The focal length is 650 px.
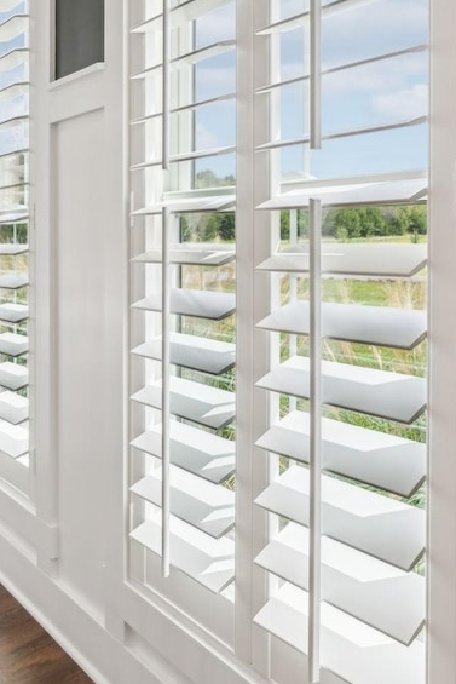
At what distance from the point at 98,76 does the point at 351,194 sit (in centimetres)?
87

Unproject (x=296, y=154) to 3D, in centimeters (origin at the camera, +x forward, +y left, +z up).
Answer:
(111, -12, 33)

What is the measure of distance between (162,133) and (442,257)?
2.19 ft

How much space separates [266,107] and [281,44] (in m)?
0.12

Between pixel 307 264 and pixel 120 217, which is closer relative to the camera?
pixel 307 264

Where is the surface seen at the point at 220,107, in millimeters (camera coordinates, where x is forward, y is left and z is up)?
(1245, 15, 467)

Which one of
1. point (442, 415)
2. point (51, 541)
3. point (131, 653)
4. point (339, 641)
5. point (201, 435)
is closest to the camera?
point (442, 415)

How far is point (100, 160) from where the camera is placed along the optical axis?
62.4 inches

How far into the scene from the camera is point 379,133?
3.10ft

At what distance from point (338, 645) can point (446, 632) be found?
0.68ft

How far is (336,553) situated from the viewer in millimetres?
1092

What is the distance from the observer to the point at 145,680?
1.56 metres

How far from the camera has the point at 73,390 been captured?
177 centimetres

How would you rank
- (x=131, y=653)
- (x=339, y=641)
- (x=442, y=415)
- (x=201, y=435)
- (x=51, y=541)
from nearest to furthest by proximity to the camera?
(x=442, y=415)
(x=339, y=641)
(x=201, y=435)
(x=131, y=653)
(x=51, y=541)

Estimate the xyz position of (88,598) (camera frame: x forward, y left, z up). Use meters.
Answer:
(1.78, 0.35, -0.64)

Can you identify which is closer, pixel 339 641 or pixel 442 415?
pixel 442 415

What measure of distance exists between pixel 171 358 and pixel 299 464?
13.5 inches

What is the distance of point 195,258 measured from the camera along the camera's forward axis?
125 centimetres

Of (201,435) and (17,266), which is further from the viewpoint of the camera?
(17,266)

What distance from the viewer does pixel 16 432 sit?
85.2 inches

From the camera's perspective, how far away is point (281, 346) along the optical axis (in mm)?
1189

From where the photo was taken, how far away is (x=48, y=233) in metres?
1.81

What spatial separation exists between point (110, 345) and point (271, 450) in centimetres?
58
